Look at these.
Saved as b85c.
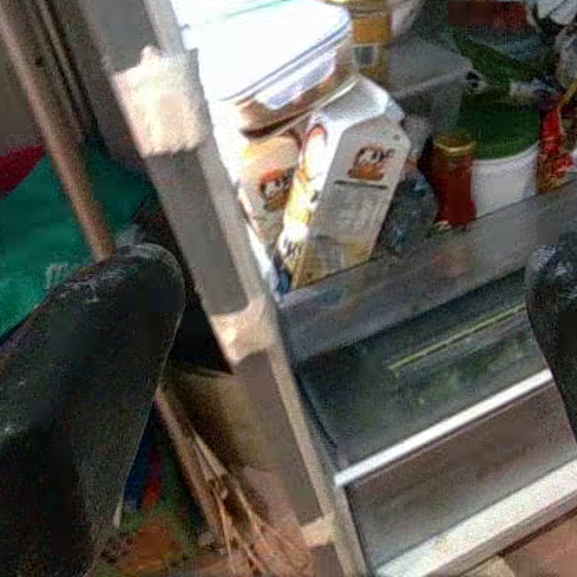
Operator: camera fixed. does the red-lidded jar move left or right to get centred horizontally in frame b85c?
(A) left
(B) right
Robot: A
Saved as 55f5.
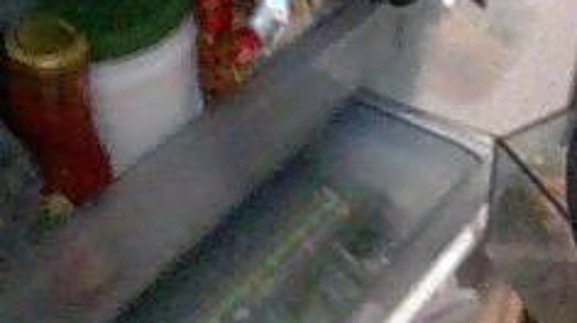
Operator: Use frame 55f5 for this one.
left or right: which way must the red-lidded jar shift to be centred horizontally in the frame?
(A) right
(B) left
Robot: A
